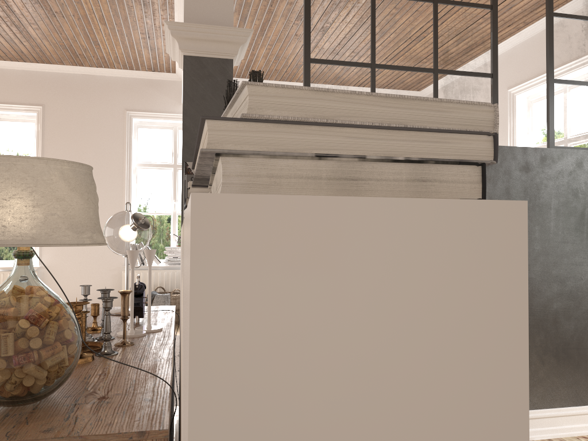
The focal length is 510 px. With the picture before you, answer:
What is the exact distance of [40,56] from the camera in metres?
5.88

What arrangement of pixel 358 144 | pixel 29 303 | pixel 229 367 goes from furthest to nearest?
pixel 29 303, pixel 358 144, pixel 229 367

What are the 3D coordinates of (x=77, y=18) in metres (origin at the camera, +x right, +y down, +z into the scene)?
(-2.04, -1.91, 4.80)

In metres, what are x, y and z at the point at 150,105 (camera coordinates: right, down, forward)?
(-1.81, -1.44, 6.42)

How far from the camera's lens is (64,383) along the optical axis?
942 mm

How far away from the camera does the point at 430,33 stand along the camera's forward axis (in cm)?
271

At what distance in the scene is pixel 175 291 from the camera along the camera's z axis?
618cm

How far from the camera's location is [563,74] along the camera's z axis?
2.89 m

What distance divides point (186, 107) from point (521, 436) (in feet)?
7.16

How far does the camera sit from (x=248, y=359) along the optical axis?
12.0 inches

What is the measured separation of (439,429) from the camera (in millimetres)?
332

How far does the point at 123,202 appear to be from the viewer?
6.32 meters

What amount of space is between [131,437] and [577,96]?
9.88 ft

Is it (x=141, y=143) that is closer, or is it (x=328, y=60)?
(x=328, y=60)

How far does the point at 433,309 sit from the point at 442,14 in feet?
9.06

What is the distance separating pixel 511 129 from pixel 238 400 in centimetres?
561

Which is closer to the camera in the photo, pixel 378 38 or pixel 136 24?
pixel 378 38

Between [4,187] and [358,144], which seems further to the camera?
[4,187]

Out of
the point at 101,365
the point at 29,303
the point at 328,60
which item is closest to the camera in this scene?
the point at 29,303

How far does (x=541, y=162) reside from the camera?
2723 millimetres

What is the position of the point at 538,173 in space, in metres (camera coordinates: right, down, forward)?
(1.30, -0.25, 2.72)

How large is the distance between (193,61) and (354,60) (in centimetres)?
83

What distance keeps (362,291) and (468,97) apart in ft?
8.82
